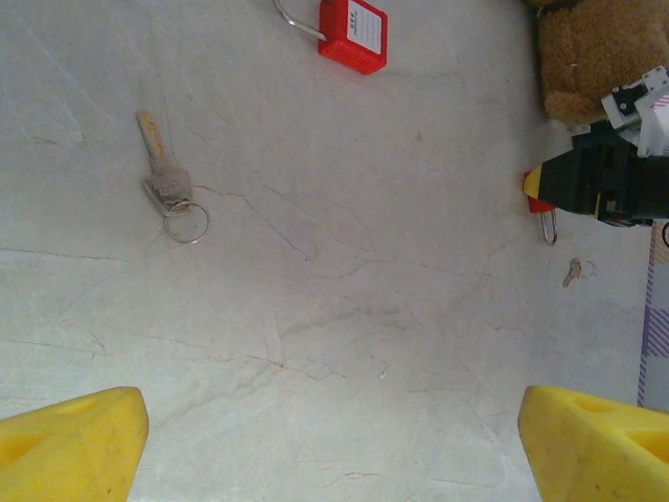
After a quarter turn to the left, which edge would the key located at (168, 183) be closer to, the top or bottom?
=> bottom
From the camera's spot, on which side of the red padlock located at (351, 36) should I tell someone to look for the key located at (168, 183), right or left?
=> left
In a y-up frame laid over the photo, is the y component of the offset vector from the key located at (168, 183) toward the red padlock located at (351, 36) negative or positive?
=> positive
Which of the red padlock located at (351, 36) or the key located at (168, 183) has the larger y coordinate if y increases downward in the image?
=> the key
